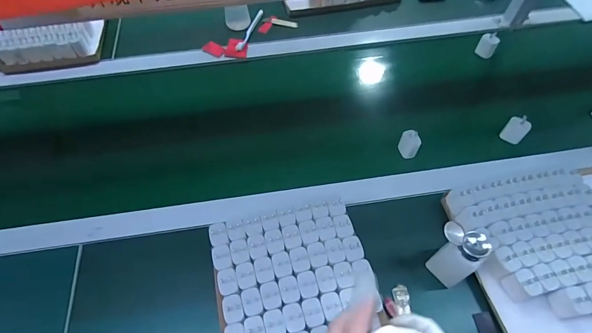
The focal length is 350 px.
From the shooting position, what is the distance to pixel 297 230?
1.952 ft

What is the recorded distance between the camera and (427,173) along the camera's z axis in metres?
0.65

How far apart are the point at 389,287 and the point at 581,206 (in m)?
0.35

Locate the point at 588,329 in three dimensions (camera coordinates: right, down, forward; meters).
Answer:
(0.452, 0.253, 0.548)

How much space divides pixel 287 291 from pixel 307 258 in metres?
0.06

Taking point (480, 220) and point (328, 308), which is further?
point (480, 220)

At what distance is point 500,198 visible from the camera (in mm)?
611

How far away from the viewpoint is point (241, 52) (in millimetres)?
912

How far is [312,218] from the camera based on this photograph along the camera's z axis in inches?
23.88

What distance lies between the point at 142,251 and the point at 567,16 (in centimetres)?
127.1

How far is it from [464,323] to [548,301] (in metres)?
0.14

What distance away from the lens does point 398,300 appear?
1.915 feet

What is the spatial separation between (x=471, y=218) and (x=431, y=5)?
2.314ft

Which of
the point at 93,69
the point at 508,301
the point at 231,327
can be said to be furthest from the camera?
the point at 93,69

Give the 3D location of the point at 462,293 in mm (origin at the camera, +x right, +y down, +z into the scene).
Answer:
(283, 217, 599)

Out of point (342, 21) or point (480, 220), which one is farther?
point (342, 21)

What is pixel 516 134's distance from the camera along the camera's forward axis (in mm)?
742

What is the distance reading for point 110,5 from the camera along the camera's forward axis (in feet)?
1.11

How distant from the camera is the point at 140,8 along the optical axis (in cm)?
34.3

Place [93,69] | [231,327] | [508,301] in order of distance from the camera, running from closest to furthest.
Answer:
[231,327], [508,301], [93,69]

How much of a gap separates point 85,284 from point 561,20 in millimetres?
1342

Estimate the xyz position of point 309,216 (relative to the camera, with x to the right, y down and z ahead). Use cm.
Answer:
(2.3, 8.8, 60.8)
